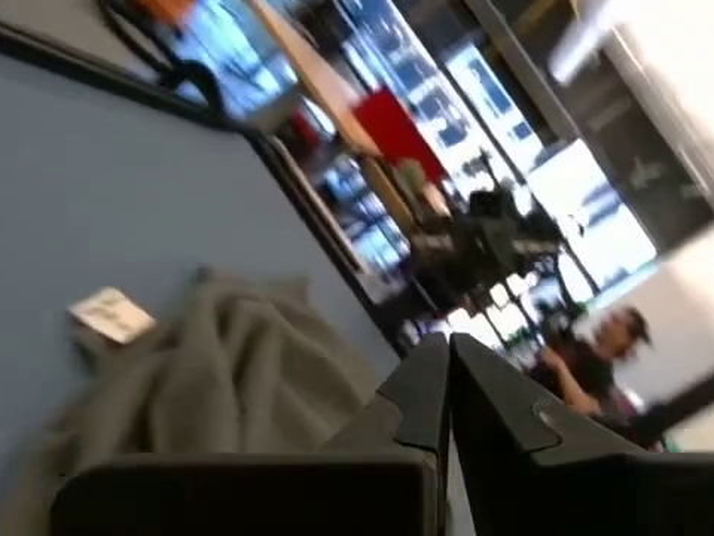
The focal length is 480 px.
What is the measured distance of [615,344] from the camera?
1.83 m

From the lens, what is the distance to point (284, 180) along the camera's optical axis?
2.714 feet

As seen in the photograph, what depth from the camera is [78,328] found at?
0.32 meters

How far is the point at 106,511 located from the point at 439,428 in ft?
0.13

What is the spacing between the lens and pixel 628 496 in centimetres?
3.5

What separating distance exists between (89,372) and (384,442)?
11.51 inches

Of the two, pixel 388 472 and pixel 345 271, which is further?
pixel 345 271

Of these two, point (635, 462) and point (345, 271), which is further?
point (345, 271)

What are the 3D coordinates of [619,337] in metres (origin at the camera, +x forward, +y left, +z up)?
(1.832, -1.054, -0.277)

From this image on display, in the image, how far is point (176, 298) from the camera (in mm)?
417

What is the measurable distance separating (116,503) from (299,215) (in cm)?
78.9

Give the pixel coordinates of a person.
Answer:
[592, 358]

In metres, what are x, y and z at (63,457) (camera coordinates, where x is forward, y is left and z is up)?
(0.244, 0.141, -0.092)

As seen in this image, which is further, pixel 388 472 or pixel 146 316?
pixel 146 316

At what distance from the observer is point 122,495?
0.04 m

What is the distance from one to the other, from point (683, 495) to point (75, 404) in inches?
12.12

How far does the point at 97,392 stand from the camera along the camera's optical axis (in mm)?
286

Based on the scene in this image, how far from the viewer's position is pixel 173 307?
0.40 meters
